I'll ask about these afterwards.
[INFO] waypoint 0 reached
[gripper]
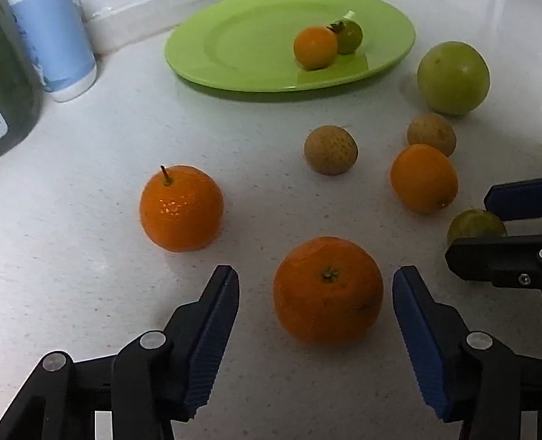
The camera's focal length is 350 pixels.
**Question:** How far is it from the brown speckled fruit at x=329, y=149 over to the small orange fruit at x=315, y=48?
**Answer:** Approx. 0.103 m

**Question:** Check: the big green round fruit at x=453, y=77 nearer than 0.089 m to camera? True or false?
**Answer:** False

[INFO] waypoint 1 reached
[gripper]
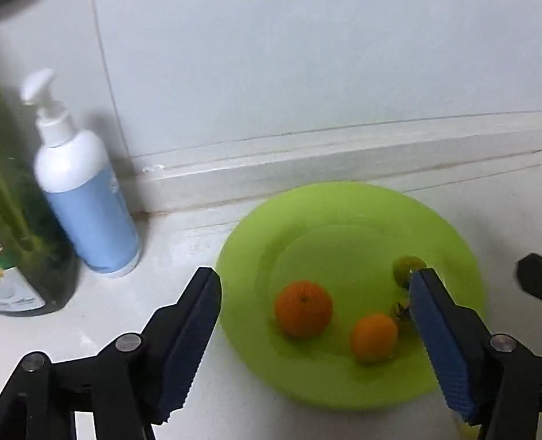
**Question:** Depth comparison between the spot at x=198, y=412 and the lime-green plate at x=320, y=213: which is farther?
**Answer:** The lime-green plate at x=320, y=213

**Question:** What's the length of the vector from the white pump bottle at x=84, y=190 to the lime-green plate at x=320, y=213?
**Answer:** Approx. 0.209 m

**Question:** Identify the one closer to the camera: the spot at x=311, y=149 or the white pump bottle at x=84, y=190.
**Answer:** The white pump bottle at x=84, y=190

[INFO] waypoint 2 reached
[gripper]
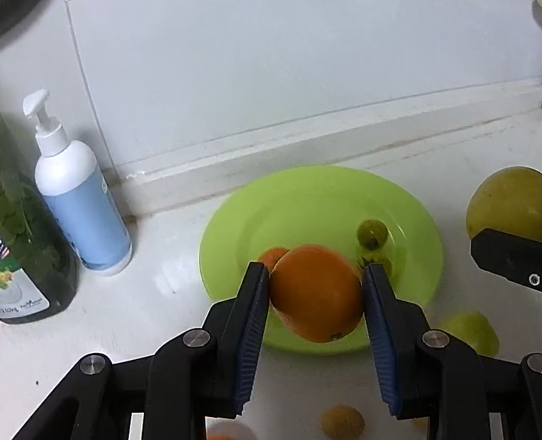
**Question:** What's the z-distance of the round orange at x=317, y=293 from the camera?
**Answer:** Approx. 0.109 m

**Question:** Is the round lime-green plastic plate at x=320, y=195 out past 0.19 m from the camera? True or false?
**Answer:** True

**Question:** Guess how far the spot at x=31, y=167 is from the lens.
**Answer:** Approx. 0.269 m

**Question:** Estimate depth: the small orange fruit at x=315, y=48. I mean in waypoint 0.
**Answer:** Approx. 0.230 m

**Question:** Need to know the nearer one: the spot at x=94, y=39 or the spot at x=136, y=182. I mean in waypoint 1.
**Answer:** The spot at x=94, y=39

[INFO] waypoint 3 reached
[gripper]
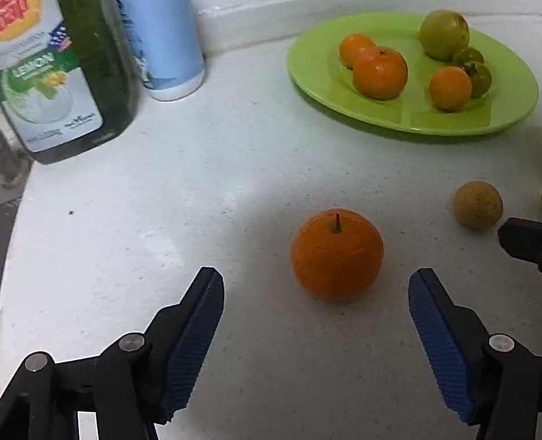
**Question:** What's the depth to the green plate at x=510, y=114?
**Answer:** Approx. 0.200 m

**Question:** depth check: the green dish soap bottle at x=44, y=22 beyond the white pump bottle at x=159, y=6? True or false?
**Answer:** False

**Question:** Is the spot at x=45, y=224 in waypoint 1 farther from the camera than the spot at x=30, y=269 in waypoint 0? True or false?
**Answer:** True

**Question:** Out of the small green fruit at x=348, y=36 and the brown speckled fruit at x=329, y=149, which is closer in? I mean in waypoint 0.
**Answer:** The brown speckled fruit

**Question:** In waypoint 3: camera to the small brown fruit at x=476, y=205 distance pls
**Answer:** Approx. 0.157 m

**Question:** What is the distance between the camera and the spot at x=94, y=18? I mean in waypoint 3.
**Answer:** Approx. 0.206 m

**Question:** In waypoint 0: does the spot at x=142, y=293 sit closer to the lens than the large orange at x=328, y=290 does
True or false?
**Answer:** False

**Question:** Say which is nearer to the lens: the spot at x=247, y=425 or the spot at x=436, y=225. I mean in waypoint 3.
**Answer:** The spot at x=247, y=425

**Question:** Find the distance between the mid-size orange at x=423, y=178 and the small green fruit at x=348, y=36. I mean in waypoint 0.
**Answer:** Approx. 0.156 m

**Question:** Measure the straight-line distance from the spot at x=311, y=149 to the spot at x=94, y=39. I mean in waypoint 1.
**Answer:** Approx. 0.232 m

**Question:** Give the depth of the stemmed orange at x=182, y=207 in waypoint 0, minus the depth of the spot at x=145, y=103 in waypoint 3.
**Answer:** -0.150 m

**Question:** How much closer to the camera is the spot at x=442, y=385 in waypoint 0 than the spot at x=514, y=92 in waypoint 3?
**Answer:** 0.158 m

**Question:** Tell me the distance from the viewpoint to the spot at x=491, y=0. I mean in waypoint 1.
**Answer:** Approx. 0.256 m

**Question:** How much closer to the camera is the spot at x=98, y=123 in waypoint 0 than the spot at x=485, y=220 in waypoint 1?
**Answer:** 0.080 m

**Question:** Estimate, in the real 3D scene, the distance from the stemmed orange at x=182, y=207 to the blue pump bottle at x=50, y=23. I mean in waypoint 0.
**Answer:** Approx. 0.226 m

